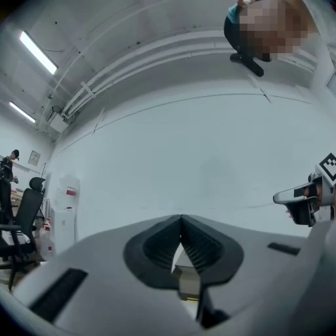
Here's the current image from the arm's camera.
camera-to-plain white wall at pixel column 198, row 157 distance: 66.4 centimeters
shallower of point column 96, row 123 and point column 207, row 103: point column 207, row 103
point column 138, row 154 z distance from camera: 86.1 centimeters
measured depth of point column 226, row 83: 87.0 centimeters
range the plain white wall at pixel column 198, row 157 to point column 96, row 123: 174.1 centimeters
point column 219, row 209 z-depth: 51.4 centimeters
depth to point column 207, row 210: 53.6 centimeters
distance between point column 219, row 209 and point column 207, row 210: 7.1 centimeters
